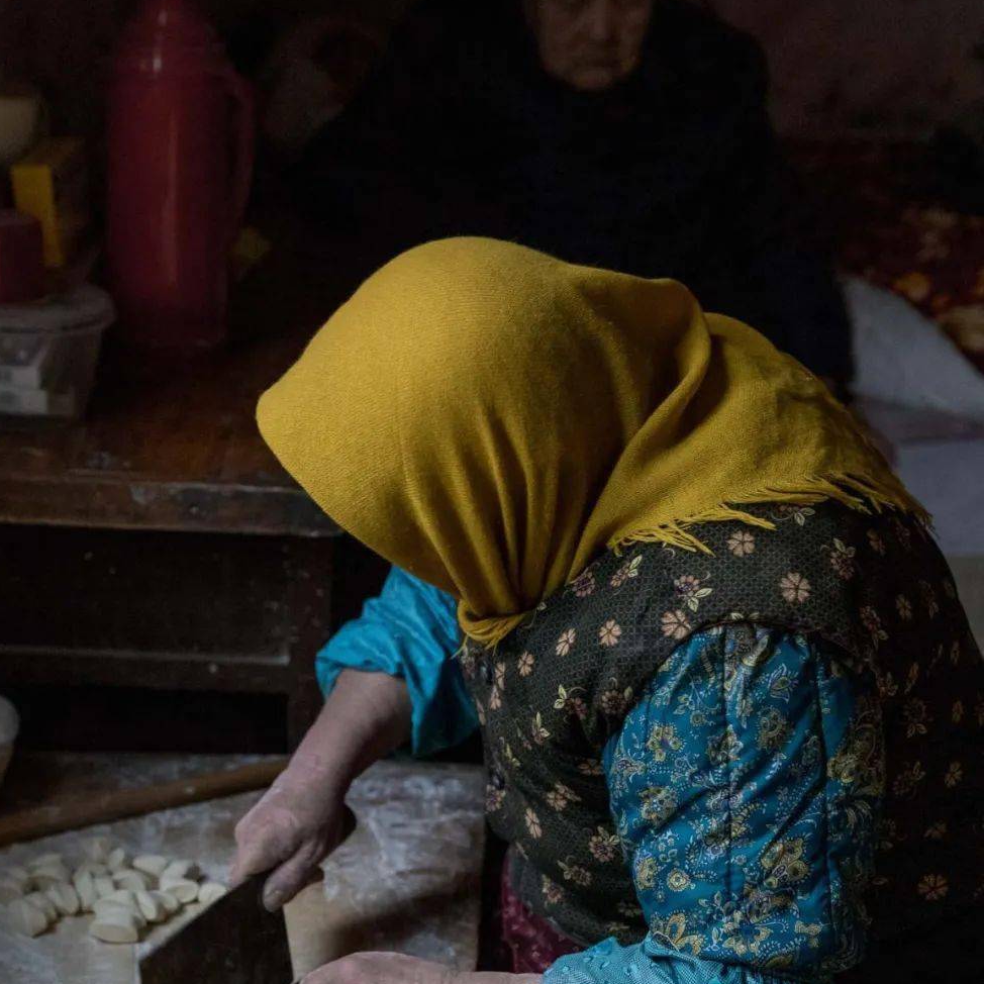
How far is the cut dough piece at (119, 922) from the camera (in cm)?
160.8
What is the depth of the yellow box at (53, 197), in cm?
234.4
